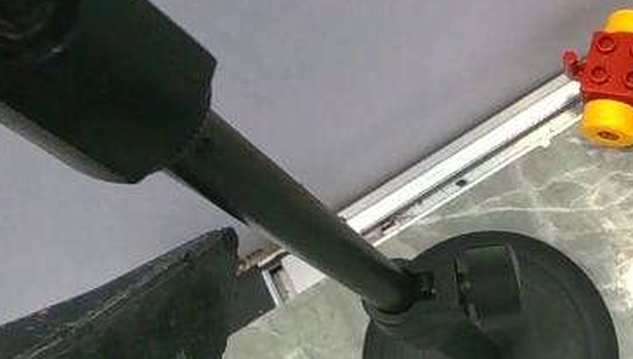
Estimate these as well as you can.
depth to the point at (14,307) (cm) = 38.3
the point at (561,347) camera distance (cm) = 30.8
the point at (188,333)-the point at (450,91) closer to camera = point at (188,333)
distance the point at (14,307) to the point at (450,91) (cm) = 22.7
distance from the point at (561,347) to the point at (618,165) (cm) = 9.2
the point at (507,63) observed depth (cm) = 36.1
